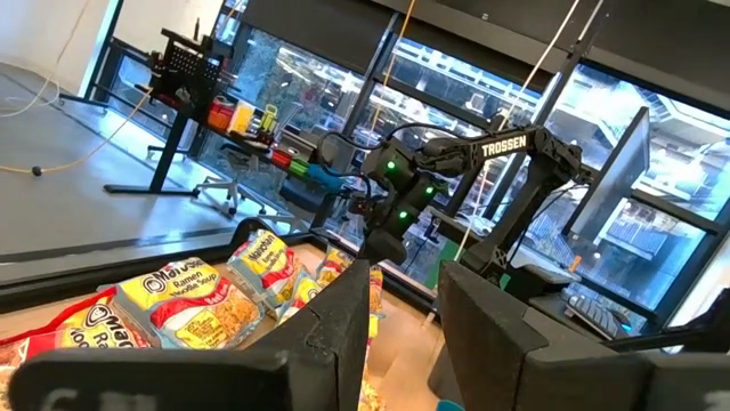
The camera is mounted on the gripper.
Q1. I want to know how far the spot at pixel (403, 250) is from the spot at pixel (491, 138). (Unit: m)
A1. Roughly 0.25 m

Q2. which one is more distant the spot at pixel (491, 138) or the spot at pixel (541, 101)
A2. The spot at pixel (541, 101)

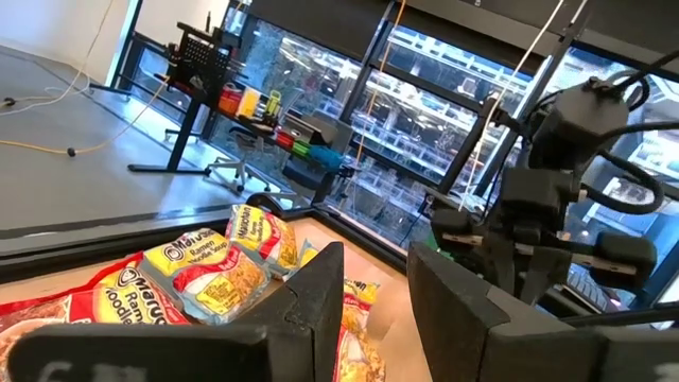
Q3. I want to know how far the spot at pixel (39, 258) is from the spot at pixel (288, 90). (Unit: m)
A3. Roughly 3.54 m

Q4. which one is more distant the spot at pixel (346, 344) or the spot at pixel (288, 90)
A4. The spot at pixel (288, 90)

